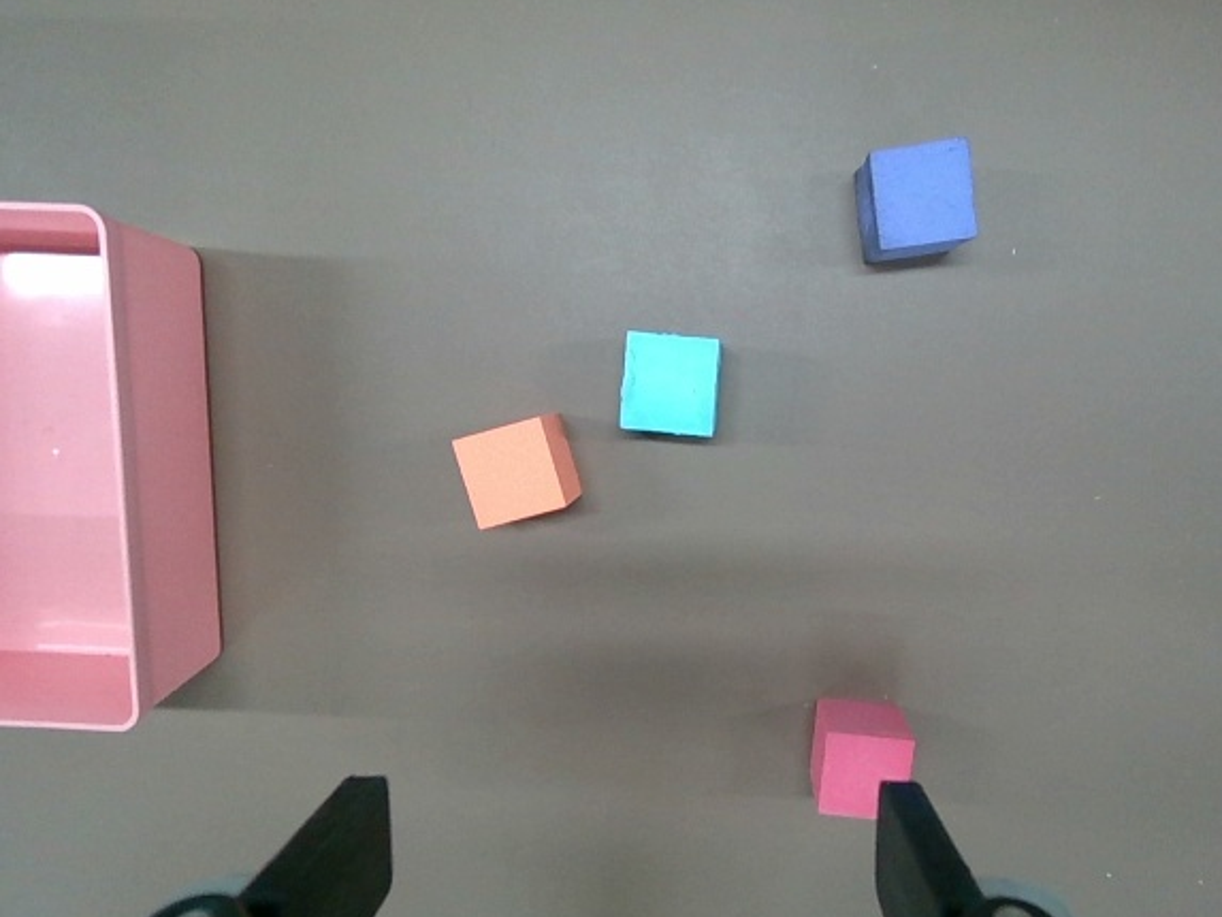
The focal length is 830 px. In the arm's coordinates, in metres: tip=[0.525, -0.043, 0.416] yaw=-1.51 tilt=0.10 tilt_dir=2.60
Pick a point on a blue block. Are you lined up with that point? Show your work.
Blue block: at (918, 212)
Going straight down, the gripper lands at: (708, 474)
Offset right in the picture ≈ 0.129 m
Offset up in the picture ≈ 0.164 m
Picture right, in the arm's axes = (cos(yaw), sin(yaw)) = (cos(-1.51), sin(-1.51)) = (0.061, -0.998)
Picture up, in the arm's axes = (-sin(yaw), cos(yaw)) = (0.998, 0.061)
Move = offset right · picture right + offset up · picture up = 0.129 · (0.061, -0.998) + 0.164 · (0.998, 0.061) = (0.172, -0.119) m
Goal = tip + move = (0.525, -0.043) + (0.172, -0.119) = (0.697, -0.162) m
Distance to move = √(0.172² + (-0.119)²) = 0.209 m
Lined up (within 0.02 m)? 0.209 ≥ 0.02, so no
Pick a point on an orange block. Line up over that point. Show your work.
Orange block: at (519, 468)
Going straight down, the gripper lands at: (708, 474)
Offset right in the picture ≈ -0.117 m
Offset up in the picture ≈ 0.015 m
Picture right, in the arm's axes = (cos(yaw), sin(yaw)) = (cos(-1.51), sin(-1.51)) = (0.061, -0.998)
Picture up, in the arm's axes = (-sin(yaw), cos(yaw)) = (0.998, 0.061)
Move = offset right · picture right + offset up · picture up = -0.117 · (0.061, -0.998) + 0.015 · (0.998, 0.061) = (0.008, 0.118) m
Goal = tip + move = (0.525, -0.043) + (0.008, 0.118) = (0.533, 0.075) m
Distance to move = √(0.008² + 0.118²) = 0.118 m
Lined up already (within 0.02 m)? 0.118 ≥ 0.02, so no
